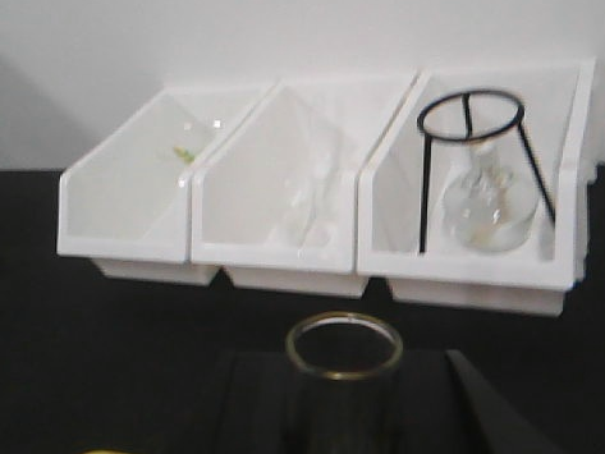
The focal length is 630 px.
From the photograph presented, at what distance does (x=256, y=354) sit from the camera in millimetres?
119

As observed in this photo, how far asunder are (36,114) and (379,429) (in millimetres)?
886

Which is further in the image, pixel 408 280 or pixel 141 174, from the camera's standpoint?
pixel 141 174

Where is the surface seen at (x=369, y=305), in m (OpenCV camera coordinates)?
(0.055, 0.066, 0.524)

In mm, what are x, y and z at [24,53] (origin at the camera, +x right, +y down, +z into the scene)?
(-345, -217, 811)

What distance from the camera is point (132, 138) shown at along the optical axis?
70.0 cm

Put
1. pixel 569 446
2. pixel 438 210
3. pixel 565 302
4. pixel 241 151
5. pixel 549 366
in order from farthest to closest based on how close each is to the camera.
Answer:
pixel 241 151 > pixel 438 210 > pixel 565 302 > pixel 549 366 > pixel 569 446

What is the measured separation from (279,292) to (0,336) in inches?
11.35

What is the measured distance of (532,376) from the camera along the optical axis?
1.392ft

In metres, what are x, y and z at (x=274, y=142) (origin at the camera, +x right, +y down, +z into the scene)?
(-0.029, -0.086, 0.647)

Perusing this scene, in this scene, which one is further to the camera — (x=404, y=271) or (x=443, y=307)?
(x=443, y=307)

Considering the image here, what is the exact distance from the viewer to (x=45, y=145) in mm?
915

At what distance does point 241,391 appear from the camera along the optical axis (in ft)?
0.350

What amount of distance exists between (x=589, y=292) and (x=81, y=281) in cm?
49.8

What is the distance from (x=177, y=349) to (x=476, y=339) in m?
0.254

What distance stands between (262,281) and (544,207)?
25.1cm

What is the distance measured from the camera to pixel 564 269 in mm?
405

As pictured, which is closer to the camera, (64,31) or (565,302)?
(565,302)

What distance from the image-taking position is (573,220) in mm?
405

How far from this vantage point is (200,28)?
682mm

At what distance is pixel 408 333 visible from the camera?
0.488 m

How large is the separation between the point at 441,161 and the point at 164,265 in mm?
281

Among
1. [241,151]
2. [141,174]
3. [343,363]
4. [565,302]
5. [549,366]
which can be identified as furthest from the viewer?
[141,174]
